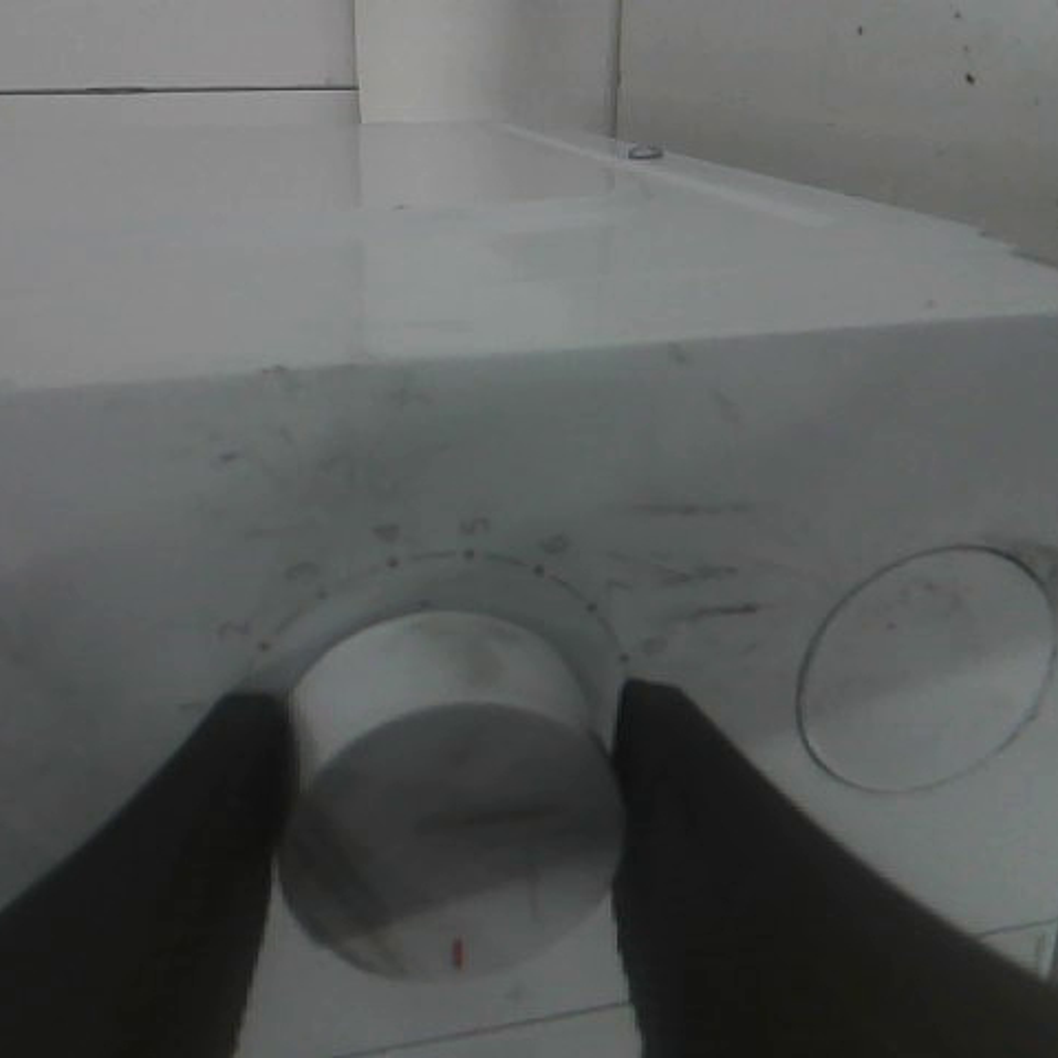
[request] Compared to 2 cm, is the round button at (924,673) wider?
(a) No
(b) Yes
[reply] (b)
